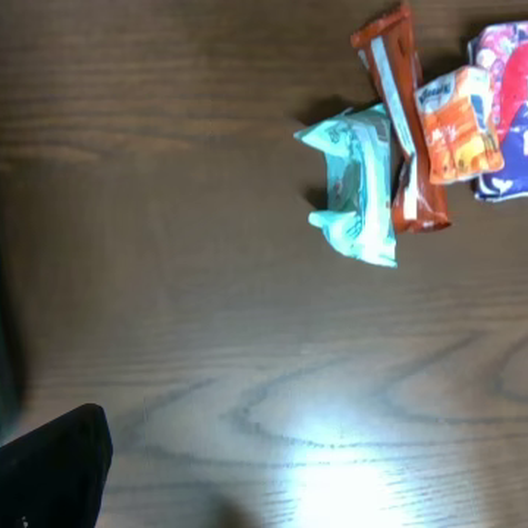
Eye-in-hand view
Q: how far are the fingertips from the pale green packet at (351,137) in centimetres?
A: roughly 26.7 centimetres
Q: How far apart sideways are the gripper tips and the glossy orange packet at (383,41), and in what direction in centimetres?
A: 3.7 centimetres right or so.
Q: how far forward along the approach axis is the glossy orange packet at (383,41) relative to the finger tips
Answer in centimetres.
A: Looks like 33.1 centimetres.
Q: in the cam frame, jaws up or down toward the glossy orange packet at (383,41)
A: It's up.
